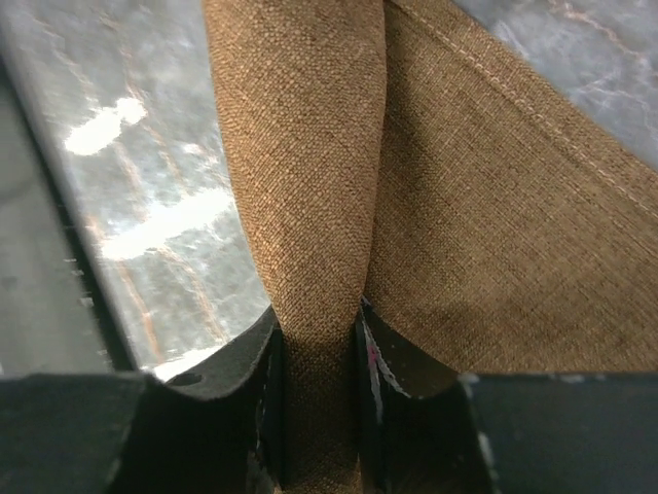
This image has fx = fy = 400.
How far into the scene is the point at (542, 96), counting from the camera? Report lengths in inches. 4.6
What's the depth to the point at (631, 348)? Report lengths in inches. 4.6
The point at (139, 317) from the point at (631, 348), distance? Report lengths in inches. 8.2
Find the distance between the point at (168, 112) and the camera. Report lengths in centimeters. 17.8
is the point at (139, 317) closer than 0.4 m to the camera yes
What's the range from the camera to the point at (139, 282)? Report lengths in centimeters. 20.5
